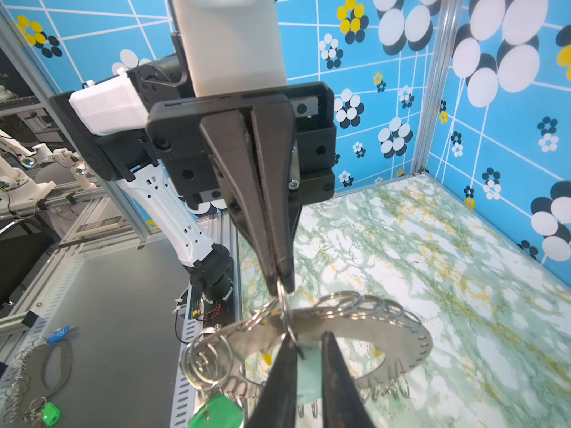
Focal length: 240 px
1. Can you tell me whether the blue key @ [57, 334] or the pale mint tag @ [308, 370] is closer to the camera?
pale mint tag
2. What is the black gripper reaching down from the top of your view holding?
It is holding a shiny metal-looking loop with small pieces attached.
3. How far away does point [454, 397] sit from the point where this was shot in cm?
39.2
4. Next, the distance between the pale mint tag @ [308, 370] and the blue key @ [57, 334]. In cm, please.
79.1
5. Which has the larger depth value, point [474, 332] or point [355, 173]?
point [355, 173]
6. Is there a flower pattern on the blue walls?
Yes, there is.
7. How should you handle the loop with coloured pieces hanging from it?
Grip the loop firmly and move it slowly so the hanging pieces don't swing or snag.
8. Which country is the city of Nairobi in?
Kenya
